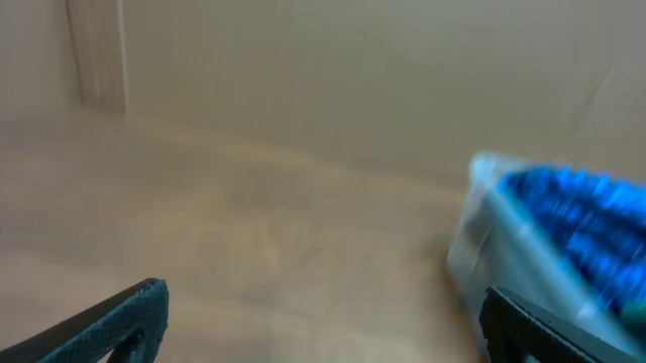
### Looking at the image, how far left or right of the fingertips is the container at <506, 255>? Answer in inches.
Right by 6.4 inches

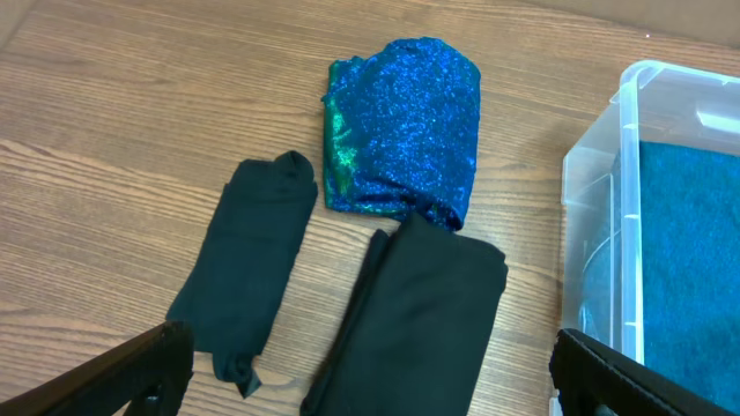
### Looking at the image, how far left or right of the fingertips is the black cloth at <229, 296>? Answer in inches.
Left by 5.2 inches

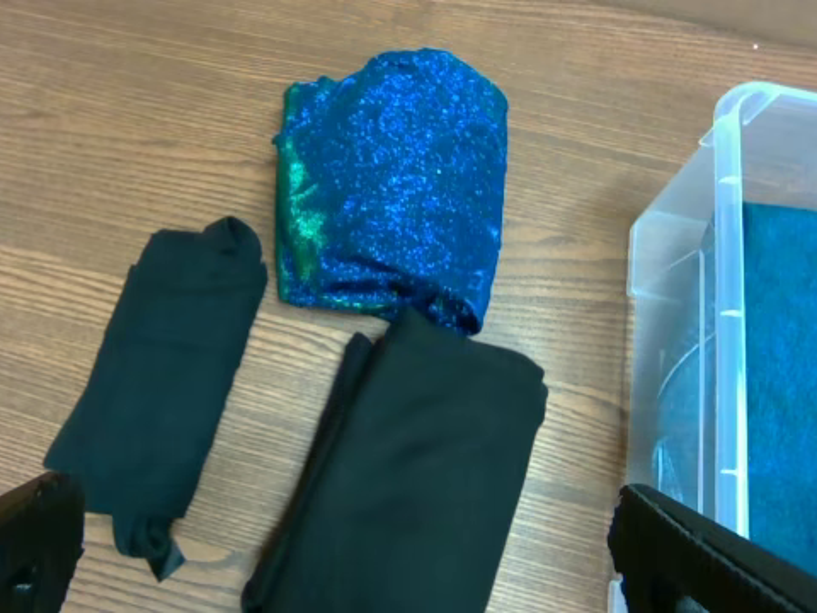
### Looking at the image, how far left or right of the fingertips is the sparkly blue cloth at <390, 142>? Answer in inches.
Right by 1.2 inches

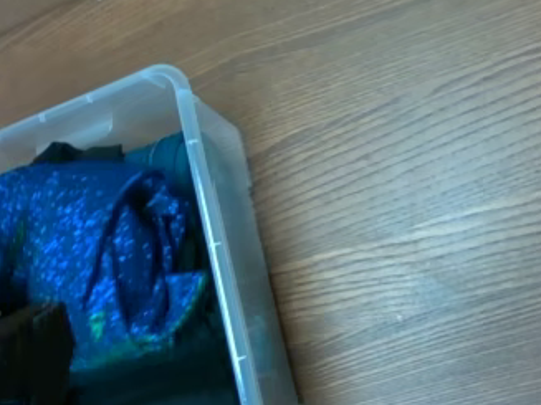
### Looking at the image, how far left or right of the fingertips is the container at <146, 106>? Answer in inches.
Left by 6.0 inches

